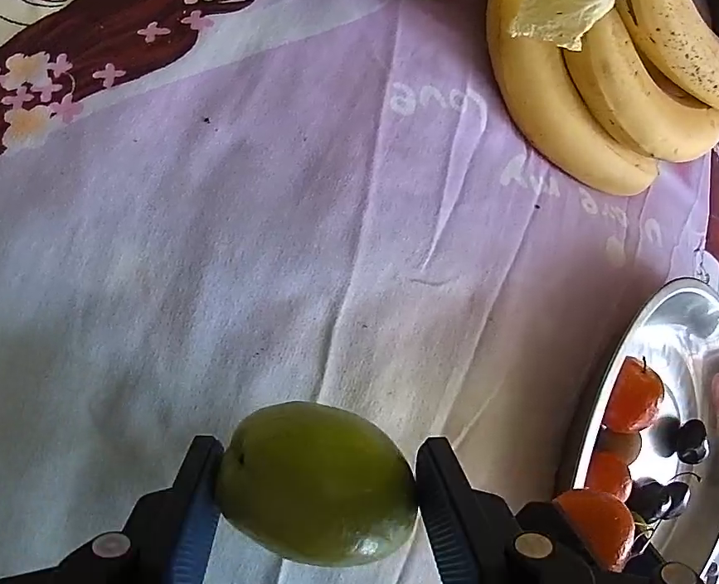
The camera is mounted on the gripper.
**Depth check: is the point at <693, 359> in front of the green oval fruit at <317, 485> from the camera's point of view? (yes/no)**
no

**Which is closer: the point at <221, 355>, the point at <366, 327>? Use a full sentence.**
Out of the point at <221, 355> and the point at <366, 327>, closest to the camera is the point at <221, 355>.

**Compute the depth of the point at <549, 103> in camera coordinates. Use a full sentence.**
The point at <549, 103> is at a depth of 21.6cm.

**Give the depth of the point at <358, 11> relative to the camera. Use a full sentence.**
The point at <358, 11> has a depth from the camera of 19.7cm.

**Estimate the camera's range to the point at <589, 249>. Use a full sentence.**
Looking through the camera, the point at <589, 249> is about 25.2cm away.

**Checking: how far is the point at <178, 205> from my camera right now? Use a full sentence.**
The distance from the camera to the point at <178, 205> is 15.8cm.

**how far is the point at <589, 249> from the green oval fruit at <317, 485> in real life
Use a full sentence.**
From the green oval fruit at <317, 485> to the point at <589, 249> it is 21.0cm.

